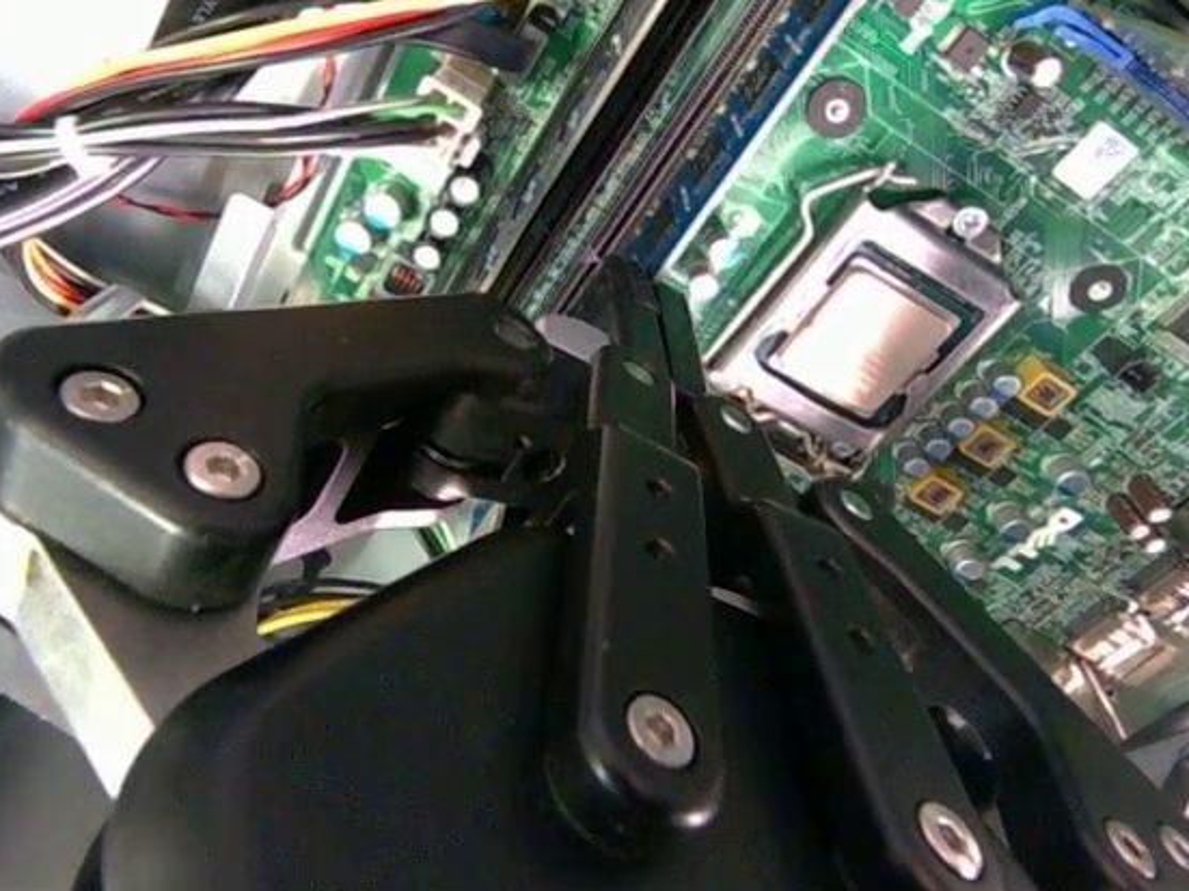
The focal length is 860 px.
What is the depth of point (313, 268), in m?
0.201
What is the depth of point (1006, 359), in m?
0.197
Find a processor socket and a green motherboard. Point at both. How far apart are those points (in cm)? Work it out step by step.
Processor socket: at (862, 326), depth ≈ 19.2 cm
Green motherboard: at (1073, 464), depth ≈ 21.5 cm
Difference in the image plane ≈ 7.0 cm
Depth difference = 21.5 - 19.2 = 2.3 cm
Total distance = √(difference in the image plane² + depth difference²) = √(7.0² + 2.3²) = 7.4 cm
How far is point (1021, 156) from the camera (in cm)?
17.4
